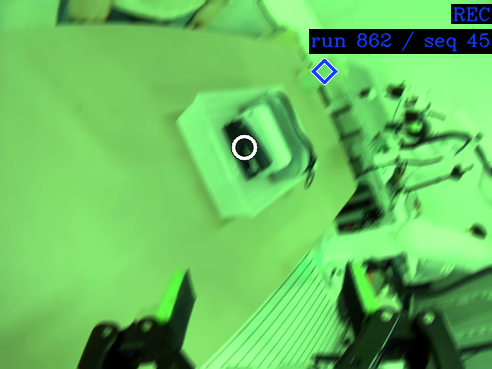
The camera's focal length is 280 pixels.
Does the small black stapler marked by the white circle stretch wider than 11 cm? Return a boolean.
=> False
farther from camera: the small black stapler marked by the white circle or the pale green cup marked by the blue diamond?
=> The pale green cup.
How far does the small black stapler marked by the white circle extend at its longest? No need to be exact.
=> About 11 cm.
